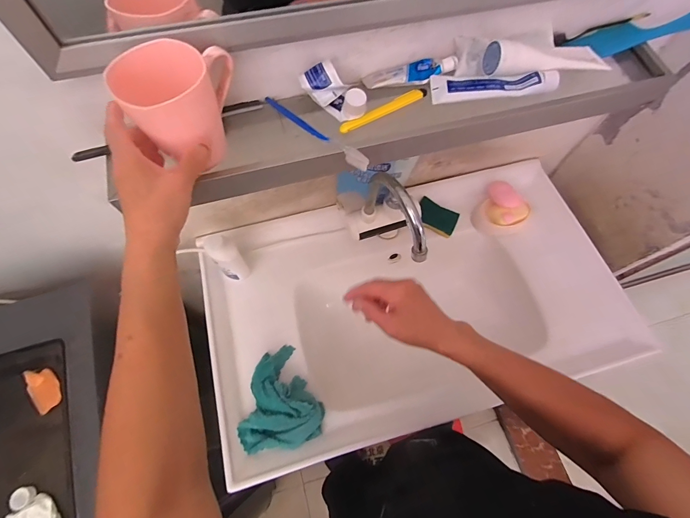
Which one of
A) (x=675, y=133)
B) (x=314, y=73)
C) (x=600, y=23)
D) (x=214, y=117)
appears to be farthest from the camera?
(x=675, y=133)

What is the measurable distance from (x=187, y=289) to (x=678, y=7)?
3.553 feet

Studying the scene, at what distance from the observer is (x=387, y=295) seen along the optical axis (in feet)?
1.334

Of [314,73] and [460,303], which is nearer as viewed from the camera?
[314,73]

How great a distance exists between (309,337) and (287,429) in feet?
0.642

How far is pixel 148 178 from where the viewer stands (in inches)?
11.84

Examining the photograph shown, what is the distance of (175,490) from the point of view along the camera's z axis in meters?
0.252

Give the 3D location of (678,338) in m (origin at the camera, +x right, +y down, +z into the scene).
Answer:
(1.323, 0.315, 1.315)

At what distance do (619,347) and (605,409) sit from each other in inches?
14.83

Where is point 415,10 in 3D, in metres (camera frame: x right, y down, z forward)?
(0.087, -0.306, 0.407)

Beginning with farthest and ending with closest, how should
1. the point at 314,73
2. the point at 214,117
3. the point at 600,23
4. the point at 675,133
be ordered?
the point at 675,133
the point at 600,23
the point at 314,73
the point at 214,117

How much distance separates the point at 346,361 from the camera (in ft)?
2.398

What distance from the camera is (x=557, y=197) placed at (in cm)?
74.9

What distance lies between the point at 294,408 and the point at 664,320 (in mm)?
1601

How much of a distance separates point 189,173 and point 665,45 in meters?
0.771

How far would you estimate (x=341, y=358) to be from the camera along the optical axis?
72.8cm

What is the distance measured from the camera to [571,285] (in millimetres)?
675

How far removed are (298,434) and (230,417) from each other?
0.123 m

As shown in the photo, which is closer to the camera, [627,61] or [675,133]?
[627,61]

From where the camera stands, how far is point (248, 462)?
1.769 ft

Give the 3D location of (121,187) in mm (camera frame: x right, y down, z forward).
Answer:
(-206, -66, 304)

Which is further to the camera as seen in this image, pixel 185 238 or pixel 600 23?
pixel 185 238

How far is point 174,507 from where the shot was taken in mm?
246
